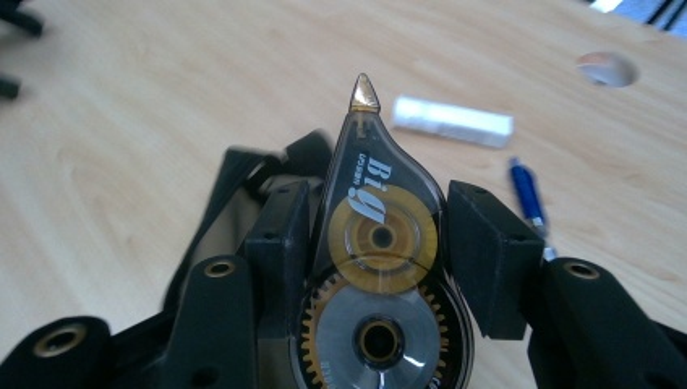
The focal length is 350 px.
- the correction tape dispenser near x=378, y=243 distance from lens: 0.093 metres
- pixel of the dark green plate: Not visible
